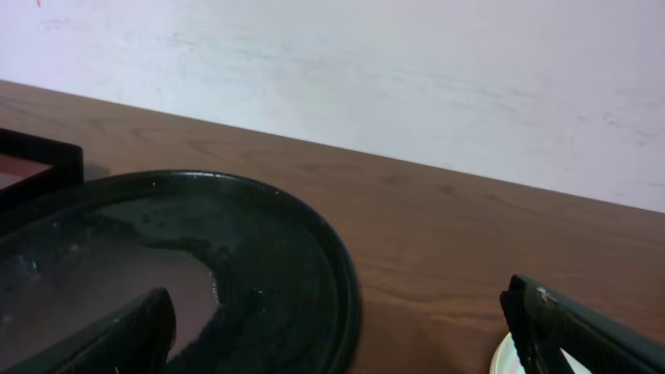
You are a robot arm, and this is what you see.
direct distance the tray near (x=240, y=261)–the pale wall near (x=416, y=62) (cm) = 40.7
proximity winner the pale wall near (x=416, y=62) vs the tray near (x=240, y=261) = tray
the spot at pixel (x=350, y=216) observed depth (cm) = 43.6
camera-to-spot at pixel (x=36, y=80) distance (cm) = 69.3
